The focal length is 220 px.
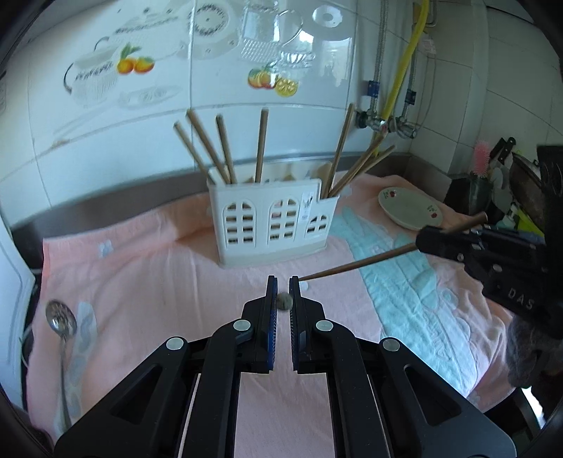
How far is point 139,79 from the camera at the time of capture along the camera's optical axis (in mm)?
223

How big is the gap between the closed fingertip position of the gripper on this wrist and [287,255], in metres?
0.226

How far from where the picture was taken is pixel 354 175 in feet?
1.015

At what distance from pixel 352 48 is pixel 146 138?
17.88 inches

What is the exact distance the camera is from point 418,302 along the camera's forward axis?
0.296 metres

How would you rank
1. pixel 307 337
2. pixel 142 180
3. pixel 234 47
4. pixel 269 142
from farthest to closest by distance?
1. pixel 269 142
2. pixel 142 180
3. pixel 234 47
4. pixel 307 337

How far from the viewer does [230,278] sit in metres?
0.317

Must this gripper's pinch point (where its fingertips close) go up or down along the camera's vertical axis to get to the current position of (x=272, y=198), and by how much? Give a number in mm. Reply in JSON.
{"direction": "up", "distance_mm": 72}

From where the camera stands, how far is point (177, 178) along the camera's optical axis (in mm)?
339

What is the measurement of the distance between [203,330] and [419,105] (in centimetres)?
79.9

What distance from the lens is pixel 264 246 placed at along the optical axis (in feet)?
1.078

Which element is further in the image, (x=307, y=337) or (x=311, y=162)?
(x=311, y=162)

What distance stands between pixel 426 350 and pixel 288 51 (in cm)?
54.2

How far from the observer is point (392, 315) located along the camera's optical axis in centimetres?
27.9

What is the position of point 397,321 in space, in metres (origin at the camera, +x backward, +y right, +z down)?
(-0.269, 0.169, 0.140)

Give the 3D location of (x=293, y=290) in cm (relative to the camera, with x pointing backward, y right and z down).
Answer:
(-10.9, 0.5, 3.2)

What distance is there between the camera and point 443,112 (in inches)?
17.81

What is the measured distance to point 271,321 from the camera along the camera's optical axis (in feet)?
0.278

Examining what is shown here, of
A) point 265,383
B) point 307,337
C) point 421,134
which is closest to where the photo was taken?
point 307,337

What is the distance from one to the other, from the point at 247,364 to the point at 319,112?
0.460m

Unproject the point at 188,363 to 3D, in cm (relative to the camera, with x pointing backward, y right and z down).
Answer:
(-6.1, -3.4, 4.9)

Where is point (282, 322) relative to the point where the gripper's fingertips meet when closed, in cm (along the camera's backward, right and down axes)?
(-12.8, -0.1, 8.7)

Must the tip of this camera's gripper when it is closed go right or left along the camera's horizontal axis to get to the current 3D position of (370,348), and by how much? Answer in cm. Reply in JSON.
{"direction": "right", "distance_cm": 3.3}

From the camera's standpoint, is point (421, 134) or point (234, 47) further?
point (421, 134)

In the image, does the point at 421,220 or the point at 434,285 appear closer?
the point at 434,285

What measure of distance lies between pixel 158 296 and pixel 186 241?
0.402 ft

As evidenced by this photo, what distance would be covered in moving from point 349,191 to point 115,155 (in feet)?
1.721
